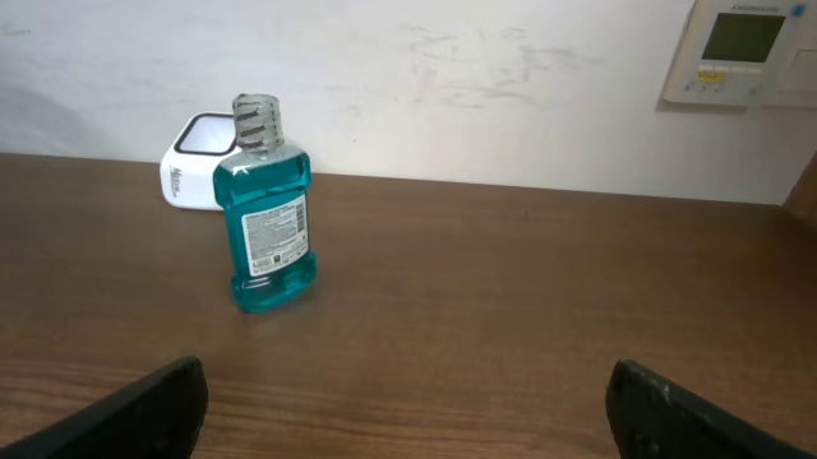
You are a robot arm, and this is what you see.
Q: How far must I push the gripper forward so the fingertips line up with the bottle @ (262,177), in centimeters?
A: Still 22.0cm.
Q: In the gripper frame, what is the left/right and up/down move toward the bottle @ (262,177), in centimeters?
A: The gripper should go 10.6cm to the left and 2.2cm down.
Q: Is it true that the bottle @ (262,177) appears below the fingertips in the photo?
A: No.
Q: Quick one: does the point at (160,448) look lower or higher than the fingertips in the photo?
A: The point at (160,448) is lower in the photo.
